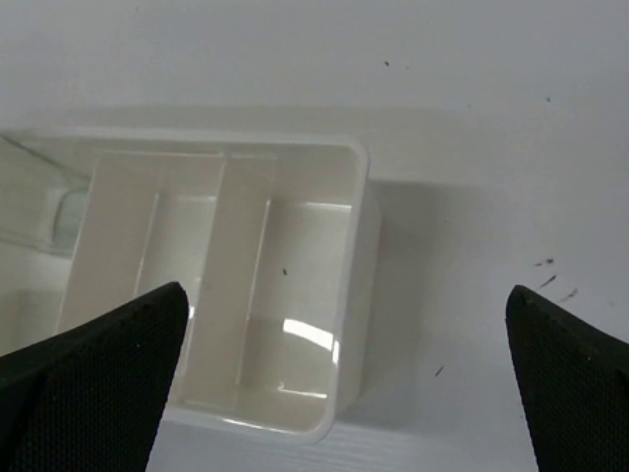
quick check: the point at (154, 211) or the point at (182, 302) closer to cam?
point at (182, 302)
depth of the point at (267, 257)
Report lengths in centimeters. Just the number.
36.0
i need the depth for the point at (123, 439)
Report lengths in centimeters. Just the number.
11.6
